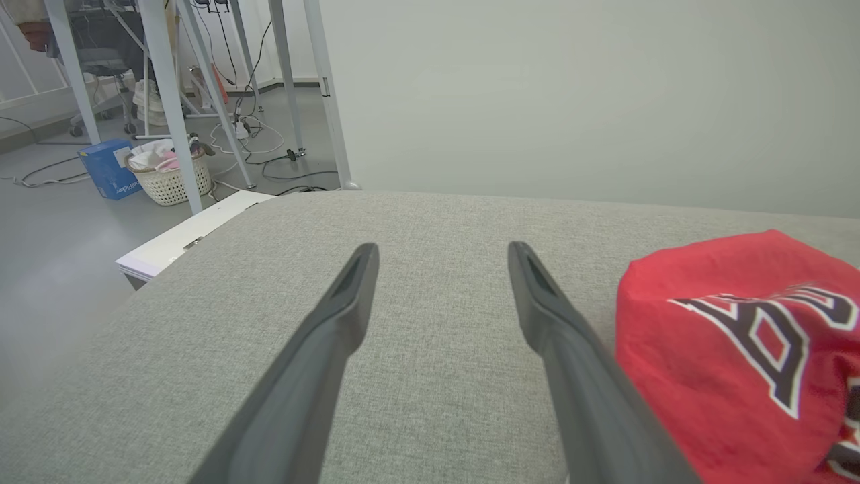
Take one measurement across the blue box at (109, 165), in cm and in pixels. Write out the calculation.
Physical span ≈ 21.9 cm
Edges: (102, 143), (121, 197)
Apparent span = √((121 - 102)² + (197 - 143)²) = 57 px
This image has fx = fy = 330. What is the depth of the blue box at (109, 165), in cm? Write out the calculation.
Distance from the camera = focal length × physical span / apparent span = 330 × 21.9 / 57 = 126.8 cm
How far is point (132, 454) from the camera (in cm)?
17.2
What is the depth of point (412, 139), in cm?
62.9
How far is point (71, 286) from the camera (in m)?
0.88
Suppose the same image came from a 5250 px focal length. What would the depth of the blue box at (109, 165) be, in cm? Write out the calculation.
Distance from the camera = focal length × physical span / apparent span = 5250 × 21.9 / 57 = 2017.1 cm
